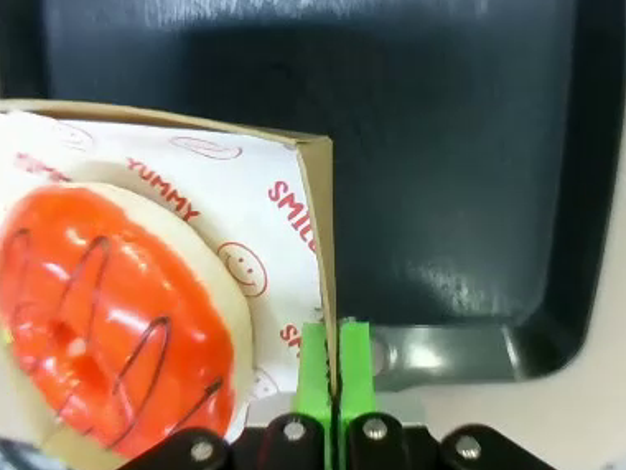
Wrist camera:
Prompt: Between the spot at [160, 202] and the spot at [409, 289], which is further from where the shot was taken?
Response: The spot at [409, 289].

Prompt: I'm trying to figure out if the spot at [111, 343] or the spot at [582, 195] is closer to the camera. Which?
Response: The spot at [111, 343].

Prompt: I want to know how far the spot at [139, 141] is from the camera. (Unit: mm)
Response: 137 millimetres.

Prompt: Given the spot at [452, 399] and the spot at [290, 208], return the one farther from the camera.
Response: The spot at [452, 399].

